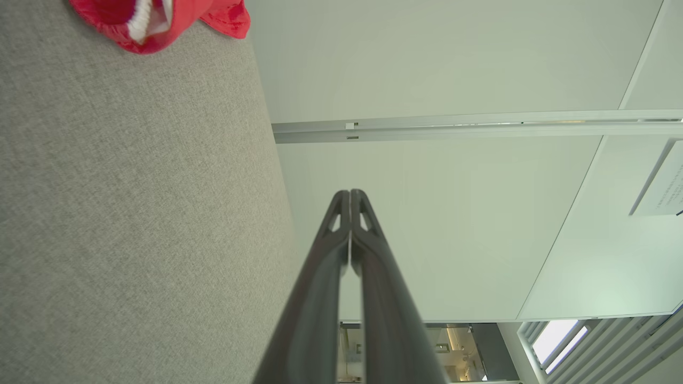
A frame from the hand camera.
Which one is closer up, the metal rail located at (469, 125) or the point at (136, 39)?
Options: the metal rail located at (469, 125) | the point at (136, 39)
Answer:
the point at (136, 39)
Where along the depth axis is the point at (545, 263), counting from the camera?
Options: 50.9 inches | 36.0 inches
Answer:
36.0 inches
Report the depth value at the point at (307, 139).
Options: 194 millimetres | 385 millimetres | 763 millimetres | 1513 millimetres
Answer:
763 millimetres
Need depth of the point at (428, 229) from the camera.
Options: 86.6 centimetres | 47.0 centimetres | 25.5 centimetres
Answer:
86.6 centimetres
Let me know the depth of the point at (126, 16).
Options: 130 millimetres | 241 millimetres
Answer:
130 millimetres
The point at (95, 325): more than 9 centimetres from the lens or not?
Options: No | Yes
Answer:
Yes
